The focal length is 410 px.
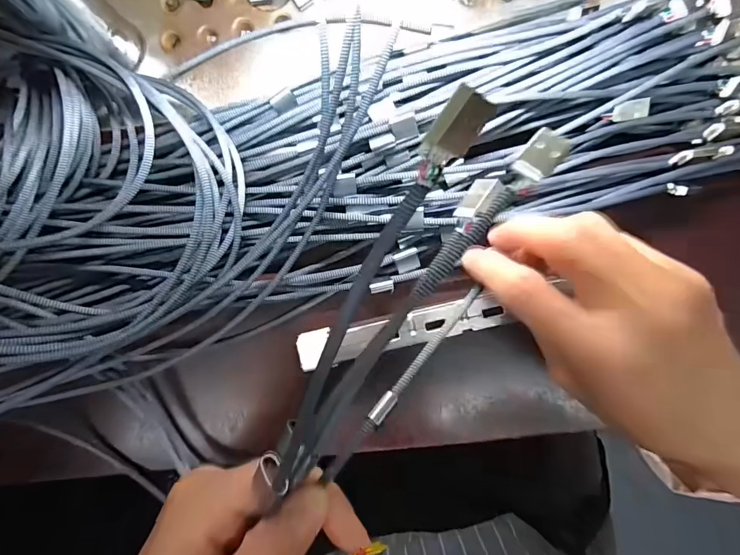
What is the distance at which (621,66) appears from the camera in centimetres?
23.0

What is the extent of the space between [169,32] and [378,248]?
0.206 meters

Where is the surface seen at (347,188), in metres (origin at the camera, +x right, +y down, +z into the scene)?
(-0.014, -0.054, 0.242)

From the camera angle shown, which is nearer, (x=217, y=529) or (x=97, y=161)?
(x=217, y=529)

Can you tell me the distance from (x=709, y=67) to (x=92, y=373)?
1.290ft

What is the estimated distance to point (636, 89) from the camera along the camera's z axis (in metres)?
0.232

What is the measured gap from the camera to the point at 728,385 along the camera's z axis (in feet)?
0.598

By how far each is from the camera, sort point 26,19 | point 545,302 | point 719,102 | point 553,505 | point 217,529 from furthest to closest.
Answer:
point 553,505 → point 719,102 → point 26,19 → point 545,302 → point 217,529

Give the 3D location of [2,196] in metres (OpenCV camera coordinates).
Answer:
(-0.199, -0.044, 0.207)

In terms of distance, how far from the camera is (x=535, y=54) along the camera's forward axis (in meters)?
0.228

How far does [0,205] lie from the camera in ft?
0.674

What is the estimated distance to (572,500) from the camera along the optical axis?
0.383 meters

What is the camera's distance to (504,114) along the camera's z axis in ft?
0.770

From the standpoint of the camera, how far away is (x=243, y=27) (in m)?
0.260

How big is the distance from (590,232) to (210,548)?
0.630ft

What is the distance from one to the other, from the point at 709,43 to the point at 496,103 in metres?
0.114

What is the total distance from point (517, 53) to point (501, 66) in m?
0.011

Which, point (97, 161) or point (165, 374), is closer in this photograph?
point (97, 161)

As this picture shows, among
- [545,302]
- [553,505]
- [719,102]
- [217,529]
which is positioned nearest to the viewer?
[217,529]

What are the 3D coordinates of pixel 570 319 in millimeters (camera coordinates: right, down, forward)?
(79, 16, 172)

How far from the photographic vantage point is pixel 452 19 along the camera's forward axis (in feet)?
0.855

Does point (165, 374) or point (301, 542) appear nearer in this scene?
point (301, 542)

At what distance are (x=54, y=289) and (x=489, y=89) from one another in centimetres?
27.5
